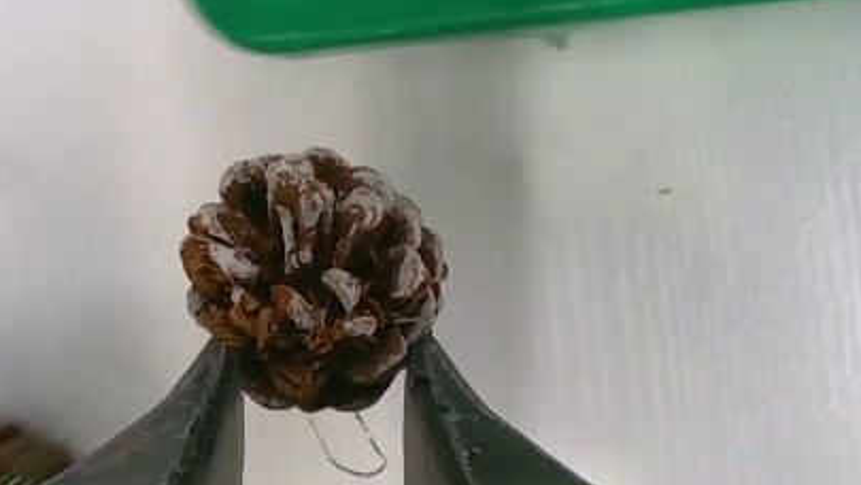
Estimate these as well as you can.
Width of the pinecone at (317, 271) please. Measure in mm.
40
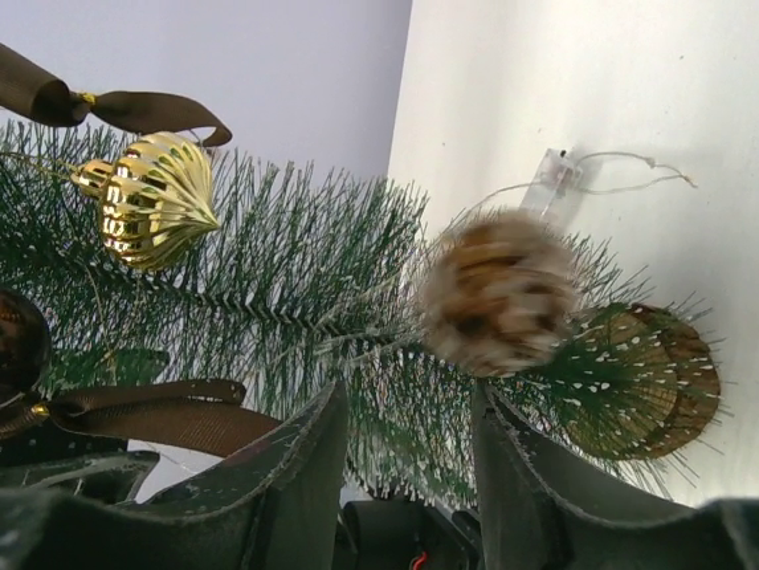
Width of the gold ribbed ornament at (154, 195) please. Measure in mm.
34
